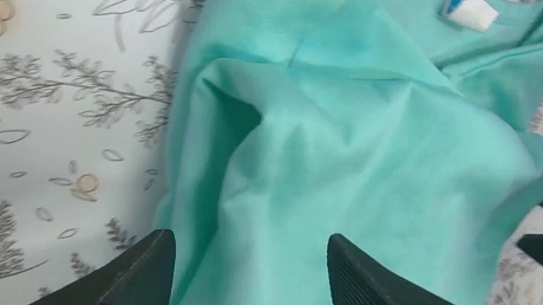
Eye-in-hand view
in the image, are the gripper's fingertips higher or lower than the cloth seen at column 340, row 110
lower
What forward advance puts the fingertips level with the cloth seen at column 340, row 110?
6.0 cm
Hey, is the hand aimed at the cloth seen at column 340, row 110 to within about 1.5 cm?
no
